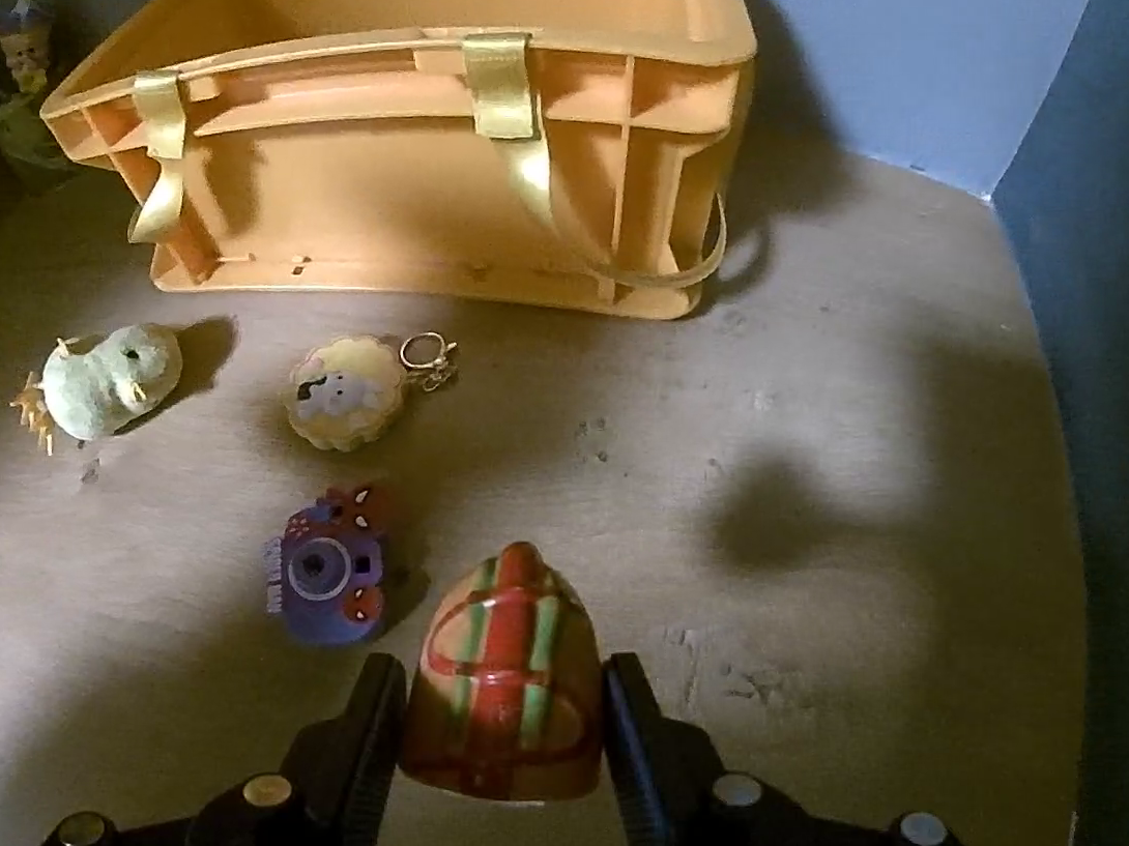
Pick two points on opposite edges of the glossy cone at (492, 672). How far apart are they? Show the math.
Physical size ≈ 3.2 cm
Edge pixels: (416, 672), (601, 672)
Apparent size = 601 - 416 = 185 px
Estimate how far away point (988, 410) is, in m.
0.252
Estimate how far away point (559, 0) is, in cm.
26.7
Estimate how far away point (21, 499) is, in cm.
27.3
